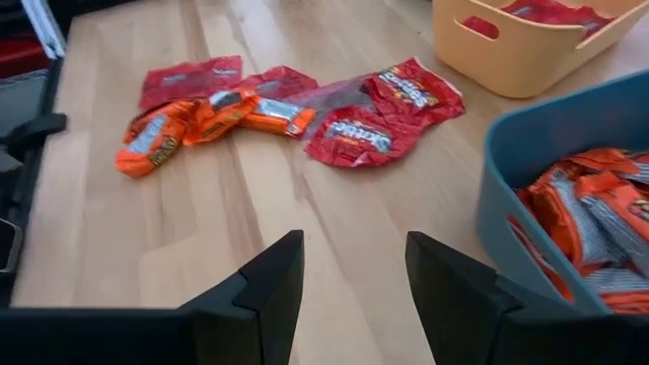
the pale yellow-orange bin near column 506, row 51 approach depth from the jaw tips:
0.19 meters
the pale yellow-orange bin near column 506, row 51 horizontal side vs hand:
right
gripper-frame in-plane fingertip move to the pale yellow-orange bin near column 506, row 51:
0.13 meters to the right / 0.06 meters up
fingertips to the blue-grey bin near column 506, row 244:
0.12 meters
